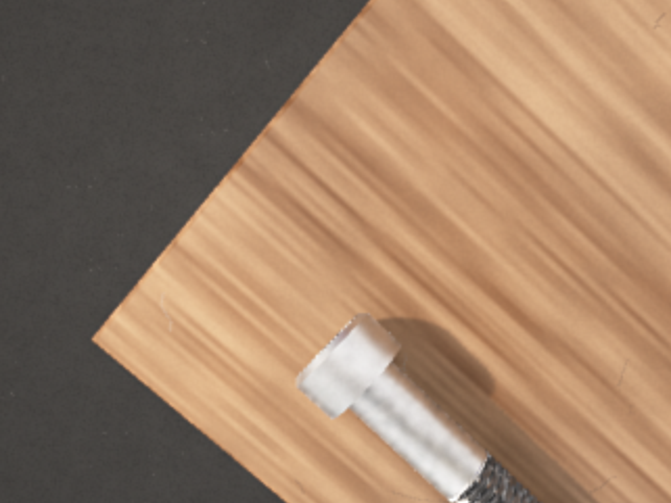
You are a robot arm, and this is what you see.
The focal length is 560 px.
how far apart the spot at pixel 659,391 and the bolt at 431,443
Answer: Approximately 0.06 m
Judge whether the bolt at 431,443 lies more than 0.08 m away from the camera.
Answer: Yes
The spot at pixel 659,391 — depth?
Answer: Approximately 0.13 m
